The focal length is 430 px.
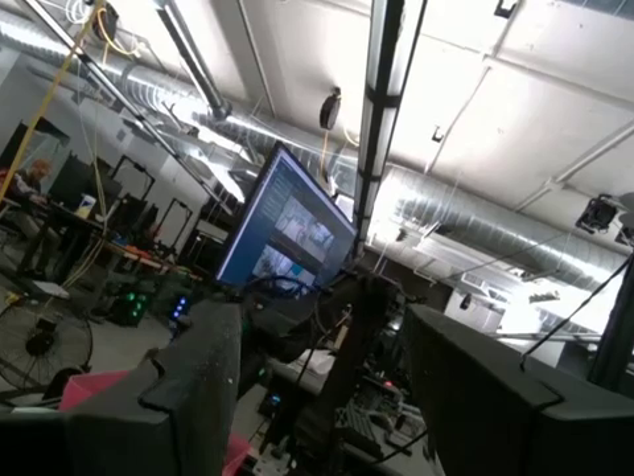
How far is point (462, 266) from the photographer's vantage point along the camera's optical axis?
16.469 feet

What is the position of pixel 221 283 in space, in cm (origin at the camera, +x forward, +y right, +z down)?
(112.4, -25.7, 12.2)

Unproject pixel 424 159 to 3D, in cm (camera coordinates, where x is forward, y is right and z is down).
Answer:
(416.8, 100.7, -74.5)

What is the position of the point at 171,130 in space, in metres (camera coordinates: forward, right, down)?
(5.268, -1.851, -1.362)

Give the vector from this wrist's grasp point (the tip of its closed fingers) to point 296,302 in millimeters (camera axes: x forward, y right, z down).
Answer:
(495, -30, 70)

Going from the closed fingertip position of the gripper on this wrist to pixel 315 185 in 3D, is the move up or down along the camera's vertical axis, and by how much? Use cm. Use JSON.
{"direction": "up", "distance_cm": 18.4}

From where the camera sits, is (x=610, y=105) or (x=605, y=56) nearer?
(x=605, y=56)

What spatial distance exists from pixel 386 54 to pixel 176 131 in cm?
386.3

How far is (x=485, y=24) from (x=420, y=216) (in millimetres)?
2256

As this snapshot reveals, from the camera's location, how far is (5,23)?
4.548m

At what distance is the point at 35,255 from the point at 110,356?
1721 mm

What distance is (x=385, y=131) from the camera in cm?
273.3

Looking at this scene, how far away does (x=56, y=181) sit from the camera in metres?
4.615

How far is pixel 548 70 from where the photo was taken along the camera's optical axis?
2.733 m

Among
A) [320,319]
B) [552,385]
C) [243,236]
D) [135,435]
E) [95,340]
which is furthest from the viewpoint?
[95,340]

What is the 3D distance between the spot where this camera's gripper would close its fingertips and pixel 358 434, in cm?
103.0

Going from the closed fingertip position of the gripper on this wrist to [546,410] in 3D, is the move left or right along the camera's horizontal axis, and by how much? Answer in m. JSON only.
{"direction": "right", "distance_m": 0.031}

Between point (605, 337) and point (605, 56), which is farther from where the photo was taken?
point (605, 56)

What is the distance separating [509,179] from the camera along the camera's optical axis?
391.3cm

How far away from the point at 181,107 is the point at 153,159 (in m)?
0.884

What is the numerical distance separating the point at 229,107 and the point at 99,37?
1.682 meters

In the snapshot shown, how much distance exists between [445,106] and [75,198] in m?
3.961

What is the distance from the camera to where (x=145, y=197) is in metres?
5.082

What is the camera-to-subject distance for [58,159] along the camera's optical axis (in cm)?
468.1

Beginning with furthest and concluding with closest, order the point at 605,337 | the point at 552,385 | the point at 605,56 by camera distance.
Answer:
the point at 605,56
the point at 605,337
the point at 552,385

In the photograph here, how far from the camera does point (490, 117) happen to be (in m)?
3.289
